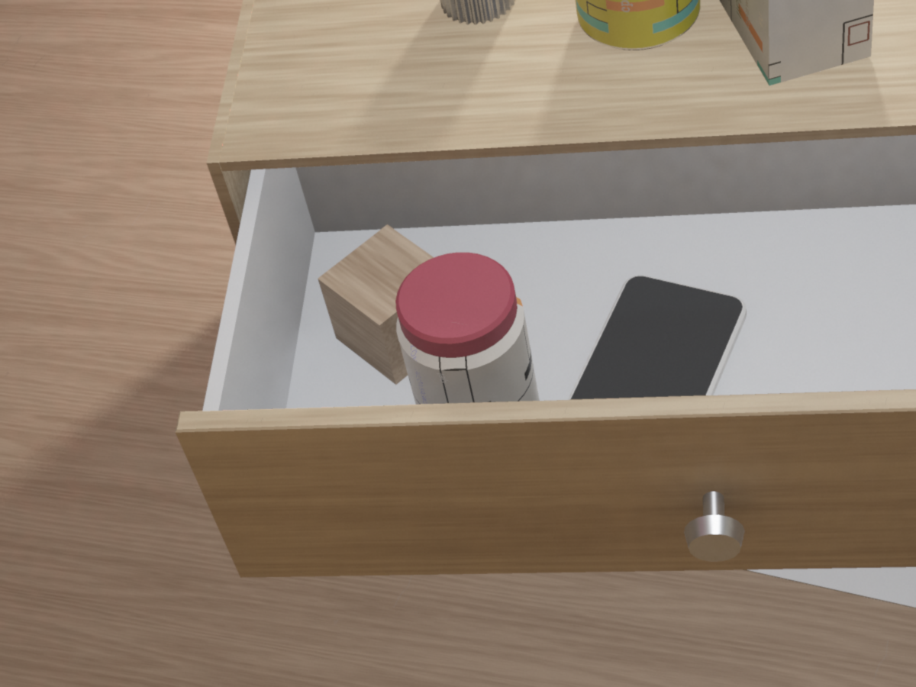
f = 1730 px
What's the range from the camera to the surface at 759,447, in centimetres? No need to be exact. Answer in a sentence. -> It's roughly 79 cm from the lens.
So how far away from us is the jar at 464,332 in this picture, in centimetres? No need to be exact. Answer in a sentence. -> The camera is 84 cm from the jar at 464,332.
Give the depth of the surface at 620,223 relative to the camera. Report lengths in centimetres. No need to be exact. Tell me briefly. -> 103 cm, roughly.
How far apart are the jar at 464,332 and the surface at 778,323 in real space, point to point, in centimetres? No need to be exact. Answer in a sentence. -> The distance is about 21 cm.
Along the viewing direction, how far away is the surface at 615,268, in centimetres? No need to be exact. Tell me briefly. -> Estimated at 100 cm.
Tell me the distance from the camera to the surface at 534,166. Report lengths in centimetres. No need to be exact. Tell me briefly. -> About 100 cm from the camera.
